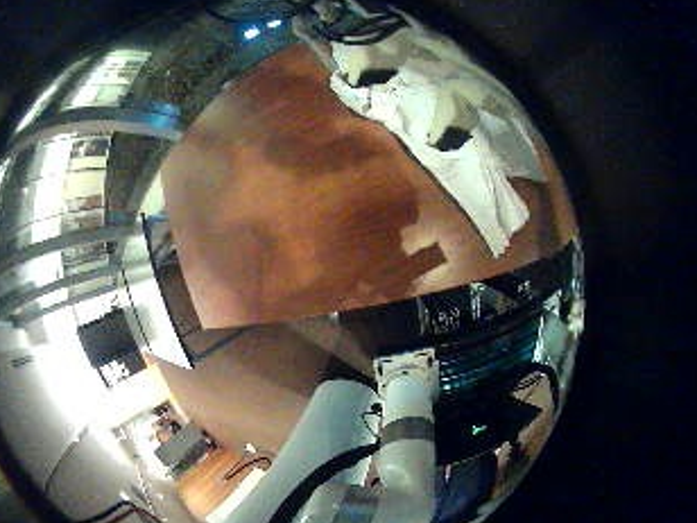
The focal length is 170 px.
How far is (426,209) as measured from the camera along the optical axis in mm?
249

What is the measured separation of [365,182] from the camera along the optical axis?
0.257m

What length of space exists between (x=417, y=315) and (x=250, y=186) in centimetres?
72.5

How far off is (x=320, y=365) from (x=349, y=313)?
51.3cm

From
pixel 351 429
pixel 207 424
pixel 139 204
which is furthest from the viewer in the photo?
pixel 207 424

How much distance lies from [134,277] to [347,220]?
3.987 ft

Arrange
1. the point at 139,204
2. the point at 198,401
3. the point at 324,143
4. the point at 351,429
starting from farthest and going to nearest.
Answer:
1. the point at 198,401
2. the point at 139,204
3. the point at 351,429
4. the point at 324,143

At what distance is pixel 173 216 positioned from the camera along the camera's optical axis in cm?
32.4

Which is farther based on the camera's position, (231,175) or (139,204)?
(139,204)

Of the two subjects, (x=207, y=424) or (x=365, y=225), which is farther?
(x=207, y=424)

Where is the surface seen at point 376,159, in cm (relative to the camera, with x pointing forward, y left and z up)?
(25.0, -5.2, 15.2)

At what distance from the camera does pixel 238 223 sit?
0.965ft

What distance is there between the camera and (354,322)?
105.5 centimetres

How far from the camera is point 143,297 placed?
0.448 metres

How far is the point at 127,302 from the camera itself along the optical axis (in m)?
0.547

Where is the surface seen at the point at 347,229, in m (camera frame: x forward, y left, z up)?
(0.269, 0.000, 0.049)

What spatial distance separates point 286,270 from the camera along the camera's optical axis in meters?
0.291

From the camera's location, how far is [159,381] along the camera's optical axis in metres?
2.320

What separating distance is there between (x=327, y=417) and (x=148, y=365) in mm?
6678

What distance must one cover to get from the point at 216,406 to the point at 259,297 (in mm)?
3391

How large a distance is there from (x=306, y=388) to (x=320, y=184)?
155.8 centimetres

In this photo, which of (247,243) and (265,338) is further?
(265,338)

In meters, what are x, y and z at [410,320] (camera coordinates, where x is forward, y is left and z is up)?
(0.976, -0.377, -0.322)
